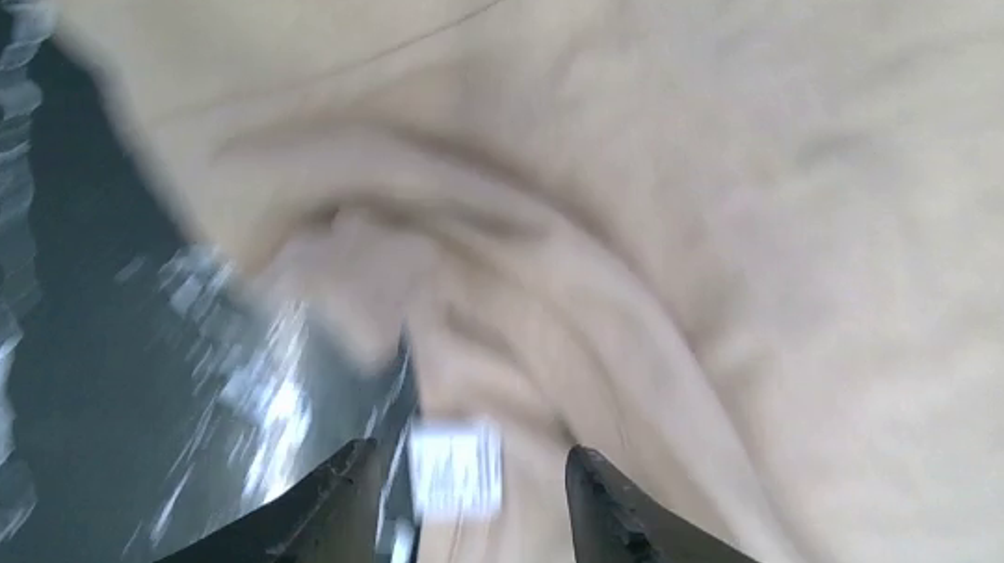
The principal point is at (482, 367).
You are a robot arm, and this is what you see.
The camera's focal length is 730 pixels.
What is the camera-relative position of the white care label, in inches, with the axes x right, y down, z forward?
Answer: (-0.4, 1.6, 10.1)
